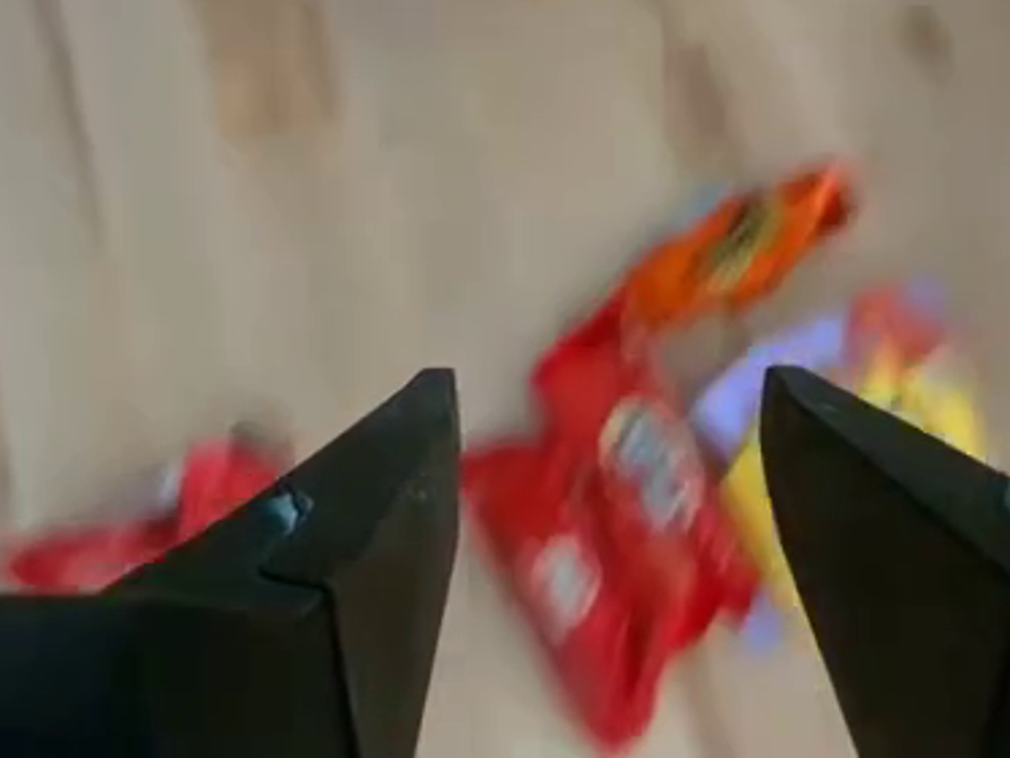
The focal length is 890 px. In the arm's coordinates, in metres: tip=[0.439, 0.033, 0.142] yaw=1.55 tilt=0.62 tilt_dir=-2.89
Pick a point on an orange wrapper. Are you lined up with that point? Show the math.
Orange wrapper: at (713, 269)
Spot straight below the gripper: (683, 448)
Gap right in the picture ≈ 0.009 m
Gap up in the picture ≈ 0.046 m
Picture right, in the arm's axes = (cos(yaw), sin(yaw)) = (cos(1.55), sin(1.55)) = (0.021, 1.000)
Picture up, in the arm's axes = (-sin(yaw), cos(yaw)) = (-1.000, 0.021)
Move = gap right × picture right + gap up × picture up = 0.009 × (0.021, 1.000) + 0.046 × (-1.000, 0.021) = (-0.046, 0.010) m
Goal = tip + move = (0.439, 0.033) + (-0.046, 0.010) = (0.393, 0.043) m
Length of the move = √((-0.046)² + 0.010²) = 0.047 m
Lined up (within 0.02 m)? 0.047 ≥ 0.02, so no
